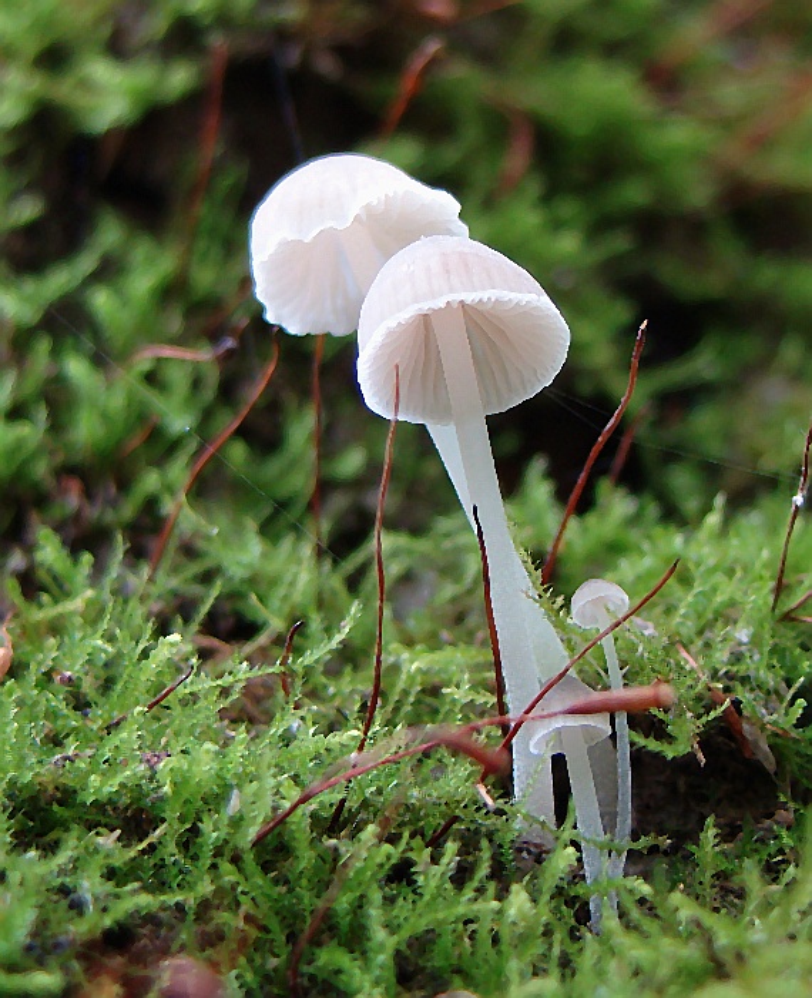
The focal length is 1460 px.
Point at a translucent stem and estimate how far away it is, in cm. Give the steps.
Location: (492, 523)
Opposite edges: (449, 305), (522, 793)
Size in pixels = √((522 - 449)² + (793 - 305)²) = 493 px
Physical size ≈ 2.4 cm
Depth = focal length · physical size / size in pixels = 1460 · 2.4 / 493 = 7.1 cm
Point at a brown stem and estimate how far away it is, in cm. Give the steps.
Location: (479, 750)
Opposite edges: (251, 841), (667, 685)
Size in pixels = √((667 - 251)² + (841 - 685)²) = 444 px
Physical size ≈ 1.9 cm
Depth = focal length · physical size / size in pixels = 1460 · 1.9 / 444 = 6.2 cm
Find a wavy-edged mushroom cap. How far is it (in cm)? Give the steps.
Location: (338, 238)
Opposite edges: (258, 295), (418, 181)
Size in pixels = √((418 - 258)² + (295 - 181)²) = 196 px
Physical size ≈ 1.0 cm
Depth = focal length · physical size / size in pixels = 1460 · 1.0 / 196 = 7.4 cm
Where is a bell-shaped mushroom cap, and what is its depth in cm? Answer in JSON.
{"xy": [489, 321], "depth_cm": 7.3}
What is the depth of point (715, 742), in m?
0.075
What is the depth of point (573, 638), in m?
0.073
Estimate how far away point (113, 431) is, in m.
0.097
